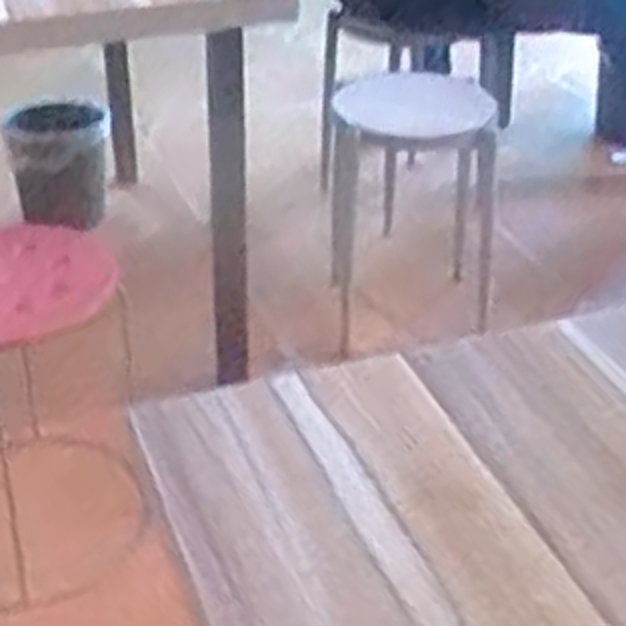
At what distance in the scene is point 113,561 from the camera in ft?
5.575

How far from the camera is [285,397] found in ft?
2.664

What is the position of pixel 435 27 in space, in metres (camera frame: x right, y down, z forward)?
(0.246, -0.576, 2.376)

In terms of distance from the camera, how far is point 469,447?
2.580 feet

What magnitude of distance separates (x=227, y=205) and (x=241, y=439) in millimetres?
1230

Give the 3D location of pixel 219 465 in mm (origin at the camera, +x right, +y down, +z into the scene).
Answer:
(-59, 96, 753)

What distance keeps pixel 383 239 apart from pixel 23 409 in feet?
3.384

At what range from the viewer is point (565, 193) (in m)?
2.805

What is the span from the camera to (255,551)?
27.29 inches

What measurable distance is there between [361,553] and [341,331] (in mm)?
1481

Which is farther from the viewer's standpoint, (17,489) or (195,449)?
(17,489)

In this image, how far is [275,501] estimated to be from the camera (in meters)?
0.731

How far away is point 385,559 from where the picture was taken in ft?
2.268

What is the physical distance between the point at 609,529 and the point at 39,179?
187.0 centimetres

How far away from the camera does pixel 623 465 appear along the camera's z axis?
0.765 metres

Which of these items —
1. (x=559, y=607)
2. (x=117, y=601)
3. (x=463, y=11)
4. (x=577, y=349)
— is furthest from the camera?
(x=463, y=11)

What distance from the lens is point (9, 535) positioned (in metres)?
1.736

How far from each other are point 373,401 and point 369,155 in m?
1.675

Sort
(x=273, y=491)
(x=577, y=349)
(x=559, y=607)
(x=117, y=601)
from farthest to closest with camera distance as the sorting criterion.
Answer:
(x=117, y=601), (x=577, y=349), (x=273, y=491), (x=559, y=607)

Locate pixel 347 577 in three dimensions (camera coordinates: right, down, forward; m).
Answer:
(0.019, 0.148, 0.679)

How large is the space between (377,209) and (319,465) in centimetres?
188.6
